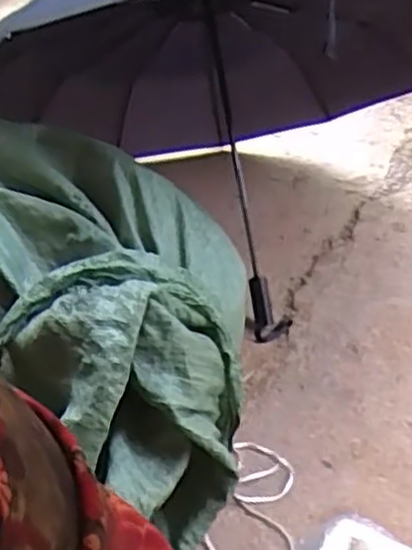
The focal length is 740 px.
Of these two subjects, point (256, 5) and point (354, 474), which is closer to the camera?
point (354, 474)

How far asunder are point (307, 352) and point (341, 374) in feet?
0.293

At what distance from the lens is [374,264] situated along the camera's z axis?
1.490 meters

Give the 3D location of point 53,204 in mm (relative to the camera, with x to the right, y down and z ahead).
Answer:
(-198, -91, 960)

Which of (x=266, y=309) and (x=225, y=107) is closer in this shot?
(x=266, y=309)

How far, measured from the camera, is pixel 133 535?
0.293m

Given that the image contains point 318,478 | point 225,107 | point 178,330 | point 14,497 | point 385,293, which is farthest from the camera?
point 225,107

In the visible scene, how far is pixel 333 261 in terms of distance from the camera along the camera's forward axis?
4.966 ft

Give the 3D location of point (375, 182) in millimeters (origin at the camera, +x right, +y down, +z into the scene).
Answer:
(393, -212, 1736)

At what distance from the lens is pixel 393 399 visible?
46.65 inches

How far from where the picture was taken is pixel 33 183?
986 mm

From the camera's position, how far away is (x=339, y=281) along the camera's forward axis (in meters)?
1.445

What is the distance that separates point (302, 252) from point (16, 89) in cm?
69.8

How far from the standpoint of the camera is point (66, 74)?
5.455 ft

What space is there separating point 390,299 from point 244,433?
1.393ft

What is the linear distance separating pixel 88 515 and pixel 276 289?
3.930 feet

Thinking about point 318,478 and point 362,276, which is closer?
point 318,478

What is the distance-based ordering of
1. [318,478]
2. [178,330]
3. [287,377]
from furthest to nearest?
[287,377]
[318,478]
[178,330]

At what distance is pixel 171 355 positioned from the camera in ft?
2.578

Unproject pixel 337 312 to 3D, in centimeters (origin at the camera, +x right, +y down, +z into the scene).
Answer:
(24.2, 6.9, 136.1)

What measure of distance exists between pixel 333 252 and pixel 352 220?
113mm

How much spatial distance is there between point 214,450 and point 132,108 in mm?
1128

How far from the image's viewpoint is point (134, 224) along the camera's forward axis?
0.940 m
